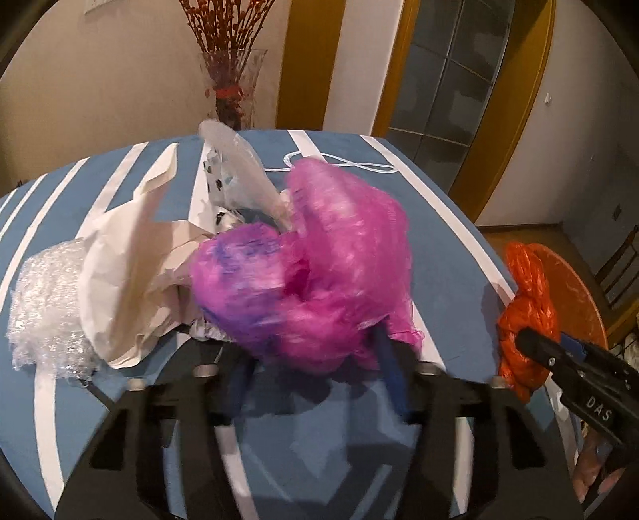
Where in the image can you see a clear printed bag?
(235, 172)

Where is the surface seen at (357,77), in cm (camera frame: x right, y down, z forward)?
(12.7, -60.5, 64.6)

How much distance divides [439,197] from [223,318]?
303 millimetres

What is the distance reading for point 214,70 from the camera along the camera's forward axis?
30.9 centimetres

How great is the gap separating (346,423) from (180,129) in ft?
2.78

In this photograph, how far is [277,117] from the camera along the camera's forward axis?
0.69 meters

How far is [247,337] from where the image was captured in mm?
77

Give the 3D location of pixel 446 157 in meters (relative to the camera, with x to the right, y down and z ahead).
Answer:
(0.838, -0.674, 1.365)

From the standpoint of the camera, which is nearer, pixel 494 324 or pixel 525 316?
pixel 525 316

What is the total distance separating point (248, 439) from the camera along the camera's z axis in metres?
0.09

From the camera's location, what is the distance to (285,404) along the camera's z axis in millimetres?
110

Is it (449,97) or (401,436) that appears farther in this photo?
(449,97)

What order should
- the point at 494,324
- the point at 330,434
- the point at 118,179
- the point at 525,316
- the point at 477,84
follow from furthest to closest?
the point at 477,84 → the point at 118,179 → the point at 494,324 → the point at 525,316 → the point at 330,434

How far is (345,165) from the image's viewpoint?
0.30m

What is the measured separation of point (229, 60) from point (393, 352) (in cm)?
47.6

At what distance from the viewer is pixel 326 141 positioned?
34.7cm

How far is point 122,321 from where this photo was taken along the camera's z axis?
0.09 m

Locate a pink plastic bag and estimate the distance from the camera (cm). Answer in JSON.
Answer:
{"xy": [319, 264], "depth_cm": 8.2}

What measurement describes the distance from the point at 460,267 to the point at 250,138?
31.6 cm
